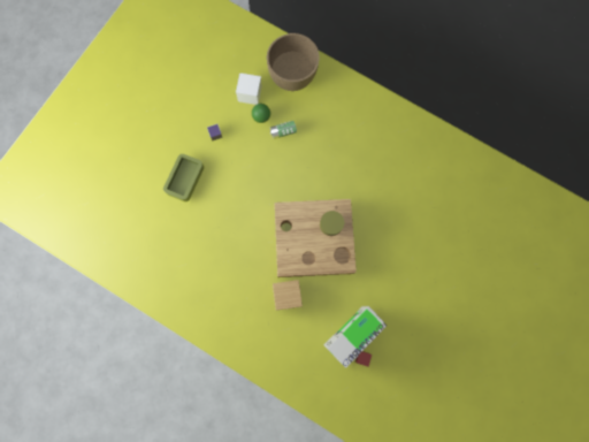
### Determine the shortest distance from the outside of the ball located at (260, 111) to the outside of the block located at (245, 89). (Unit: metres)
0.009 metres

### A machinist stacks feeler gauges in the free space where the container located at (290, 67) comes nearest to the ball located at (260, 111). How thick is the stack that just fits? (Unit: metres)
0.051 metres

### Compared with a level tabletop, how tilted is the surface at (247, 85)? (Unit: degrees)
0°

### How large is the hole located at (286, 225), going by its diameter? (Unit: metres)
0.023 metres

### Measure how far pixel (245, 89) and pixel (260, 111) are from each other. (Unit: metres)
0.055 metres

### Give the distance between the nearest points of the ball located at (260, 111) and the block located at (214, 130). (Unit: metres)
0.069 metres

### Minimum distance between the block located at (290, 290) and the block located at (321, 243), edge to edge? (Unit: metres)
0.009 metres

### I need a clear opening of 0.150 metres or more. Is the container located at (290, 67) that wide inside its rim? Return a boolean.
false

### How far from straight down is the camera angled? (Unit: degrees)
11°

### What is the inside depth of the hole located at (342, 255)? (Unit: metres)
0.022 metres

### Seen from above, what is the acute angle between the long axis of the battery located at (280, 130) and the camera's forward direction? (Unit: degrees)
70°

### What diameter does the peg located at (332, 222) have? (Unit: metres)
0.045 metres

